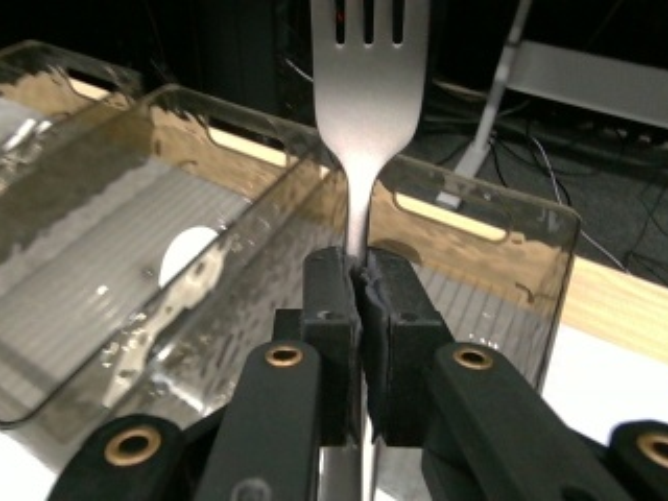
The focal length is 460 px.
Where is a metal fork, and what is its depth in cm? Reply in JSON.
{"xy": [366, 72], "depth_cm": 8.7}
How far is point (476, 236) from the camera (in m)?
0.326
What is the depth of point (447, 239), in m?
0.337
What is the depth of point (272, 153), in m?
0.383
